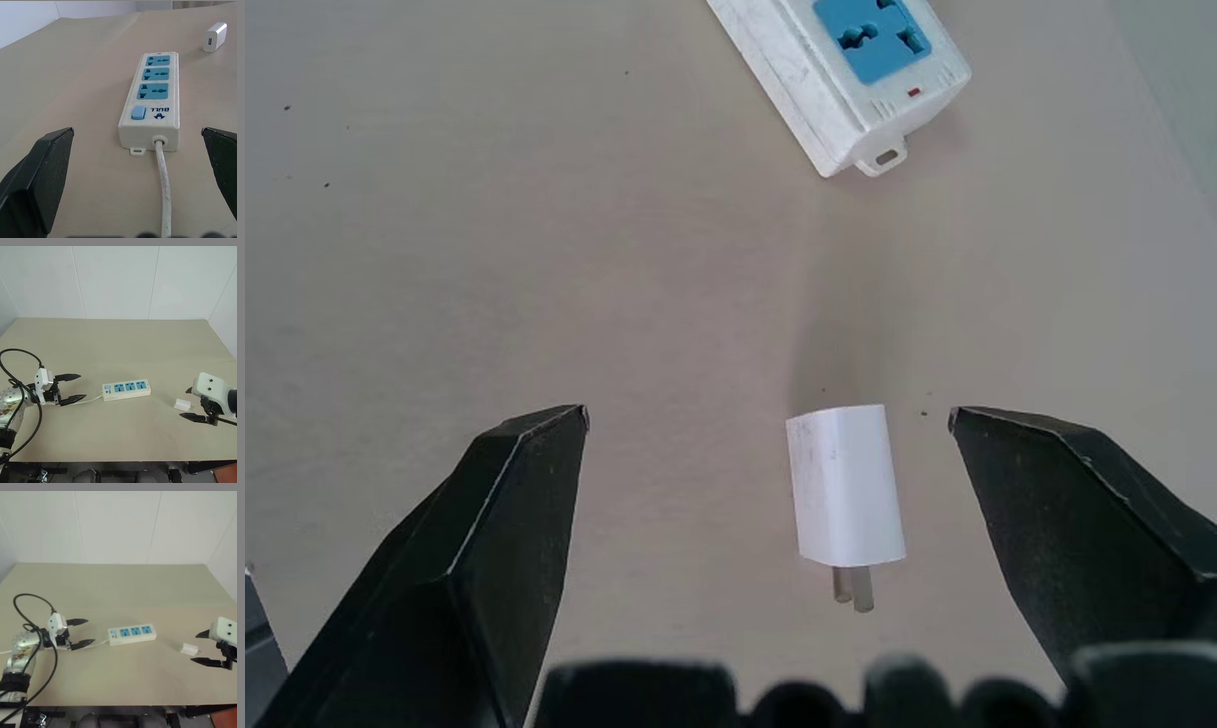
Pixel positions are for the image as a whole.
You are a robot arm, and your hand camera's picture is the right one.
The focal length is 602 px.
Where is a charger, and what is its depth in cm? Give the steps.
Location: (847, 484)
Opposite edges: (796, 516), (898, 503)
Size in pixels = √((898 − 796)² + (516 − 503)²) = 103 px
Actual size ≈ 3.4 cm
Distance from the camera = focal length × actual size ÷ size in pixels = 602 × 3.4 ÷ 103 = 19.9 cm
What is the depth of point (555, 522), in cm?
8.5
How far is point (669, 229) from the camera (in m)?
0.226
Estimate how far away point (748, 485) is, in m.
0.218
